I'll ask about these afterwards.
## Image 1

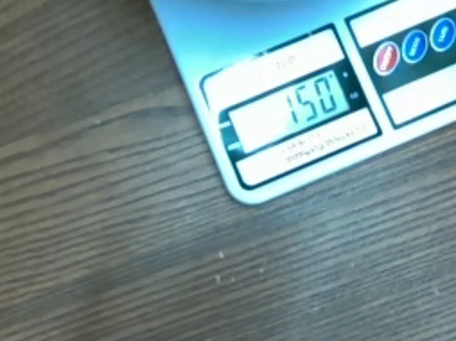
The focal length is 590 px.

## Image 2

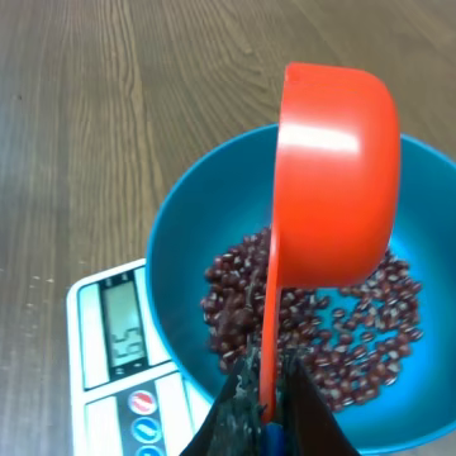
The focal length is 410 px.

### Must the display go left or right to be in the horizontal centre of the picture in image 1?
Left.

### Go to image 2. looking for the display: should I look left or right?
Left.

